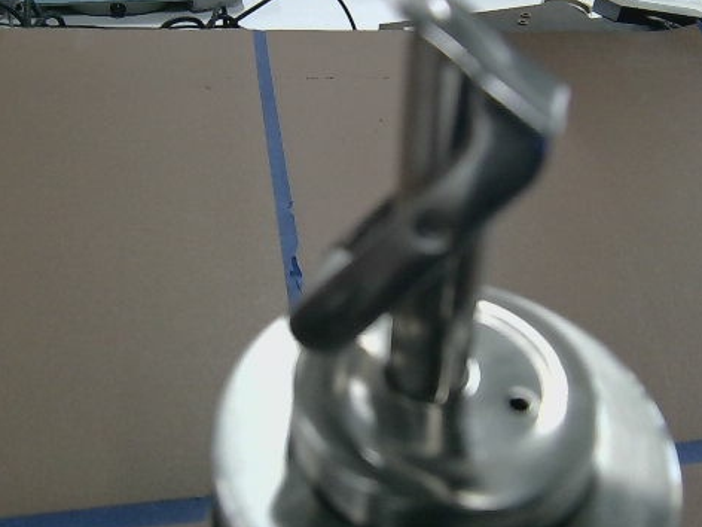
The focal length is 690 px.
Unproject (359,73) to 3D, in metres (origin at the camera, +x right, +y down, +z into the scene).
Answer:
(0.006, -0.144, 0.518)

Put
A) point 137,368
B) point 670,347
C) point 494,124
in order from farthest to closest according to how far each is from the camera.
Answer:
point 670,347, point 137,368, point 494,124

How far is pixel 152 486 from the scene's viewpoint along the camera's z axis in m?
0.266

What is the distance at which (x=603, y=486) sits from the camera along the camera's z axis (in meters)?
0.153

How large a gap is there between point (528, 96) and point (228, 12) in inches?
28.71

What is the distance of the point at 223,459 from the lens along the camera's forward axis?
159 millimetres

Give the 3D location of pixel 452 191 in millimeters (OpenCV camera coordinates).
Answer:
(18, -13, 123)

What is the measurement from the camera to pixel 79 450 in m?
0.274

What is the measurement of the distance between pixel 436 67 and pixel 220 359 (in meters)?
0.222

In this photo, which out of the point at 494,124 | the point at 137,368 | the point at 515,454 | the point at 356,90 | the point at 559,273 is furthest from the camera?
the point at 356,90

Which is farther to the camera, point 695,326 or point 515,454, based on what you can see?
point 695,326

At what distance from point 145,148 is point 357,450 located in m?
0.324

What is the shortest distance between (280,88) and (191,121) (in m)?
0.076

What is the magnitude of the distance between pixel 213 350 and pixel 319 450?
176mm

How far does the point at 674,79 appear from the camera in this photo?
56.1cm

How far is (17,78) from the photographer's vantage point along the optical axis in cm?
46.5

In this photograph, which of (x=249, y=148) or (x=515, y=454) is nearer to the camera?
(x=515, y=454)

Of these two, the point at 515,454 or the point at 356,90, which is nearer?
the point at 515,454

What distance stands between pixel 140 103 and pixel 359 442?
14.63 inches

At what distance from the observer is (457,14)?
0.118m

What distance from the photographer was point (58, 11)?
727 mm

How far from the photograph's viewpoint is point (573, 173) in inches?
17.69

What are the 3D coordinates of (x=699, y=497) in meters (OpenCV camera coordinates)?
(0.143, 0.096, 0.289)
